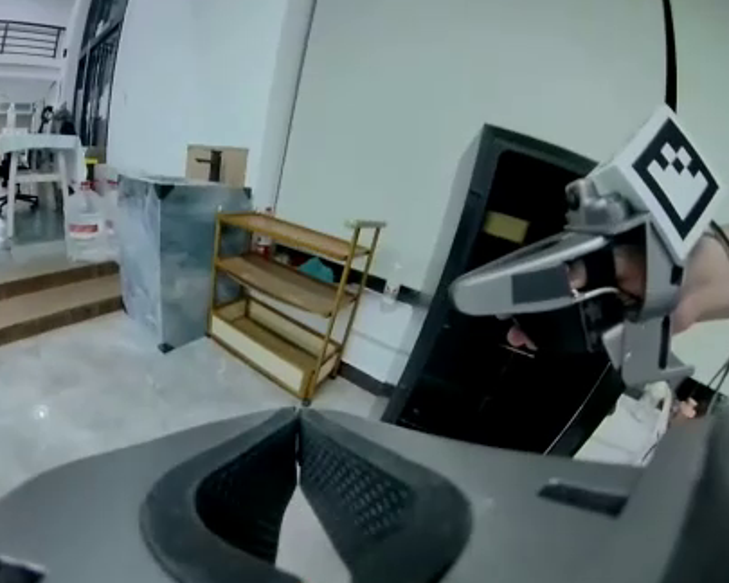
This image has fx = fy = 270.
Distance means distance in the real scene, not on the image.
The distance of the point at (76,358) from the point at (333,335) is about 1.29 m.
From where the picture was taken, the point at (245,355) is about 1.22 m away.
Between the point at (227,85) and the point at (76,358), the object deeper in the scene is the point at (227,85).
